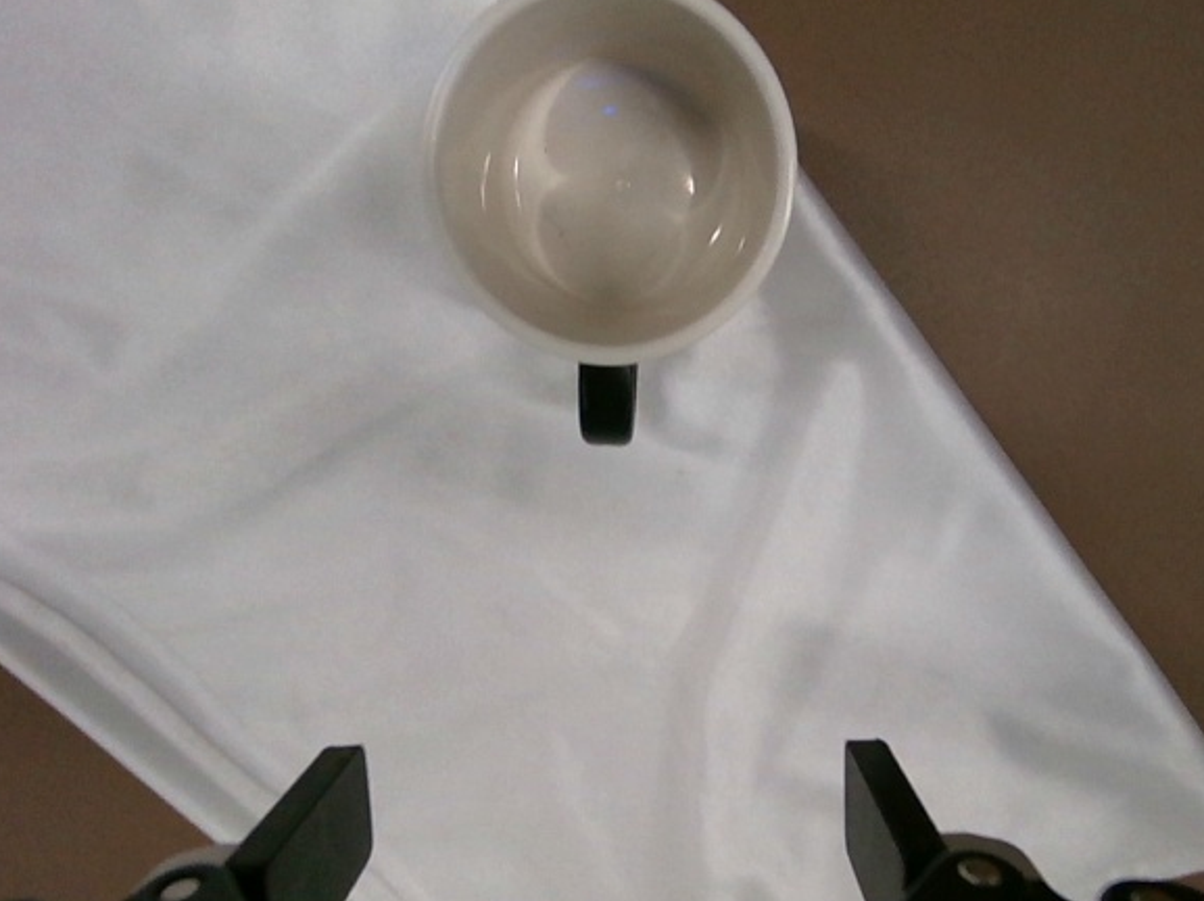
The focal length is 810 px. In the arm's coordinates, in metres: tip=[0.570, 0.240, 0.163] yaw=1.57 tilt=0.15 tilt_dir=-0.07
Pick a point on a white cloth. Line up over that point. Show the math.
White cloth: pixel (307, 514)
Going straight down, the gripper lands at: (634, 510)
Error right in the image ≈ -0.126 m
Error up in the image ≈ 0.000 m
Image right, in the arm's axes = (cos(yaw), sin(yaw)) = (cos(1.57), sin(1.57)) = (0.001, 1.000)
Image up, in the arm's axes = (-sin(yaw), cos(yaw)) = (-1.000, 0.001)
Move = error right * image right + error up * image up = -0.126 * (0.001, 1.000) + 0.000 * (-1.000, 0.001) = (0.000, -0.126) m
Goal = tip + move = (0.570, 0.240) + (0.000, -0.126) = (0.570, 0.114) m
Distance to move = sqrt(0.000^2 + (-0.126)^2) = 0.126 m
Lined up to begin with (within 0.02 m)? 0.126 >= 0.02, so no
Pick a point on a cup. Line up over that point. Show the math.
Cup: pixel (612, 142)
Going straight down, the gripper lands at: (634, 510)
Error right in the image ≈ -0.005 m
Error up in the image ≈ 0.133 m
Image right, in the arm's axes = (cos(yaw), sin(yaw)) = (cos(1.57), sin(1.57)) = (0.001, 1.000)
Image up, in the arm's axes = (-sin(yaw), cos(yaw)) = (-1.000, 0.001)
Move = error right * image right + error up * image up = -0.005 * (0.001, 1.000) + 0.133 * (-1.000, 0.001) = (-0.133, -0.005) m
Goal = tip + move = (0.570, 0.240) + (-0.133, -0.005) = (0.437, 0.235) m
Distance to move = sqrt((-0.133)^2 + (-0.005)^2) = 0.133 m
Lined up to begin with (within 0.02 m)? 0.133 >= 0.02, so no
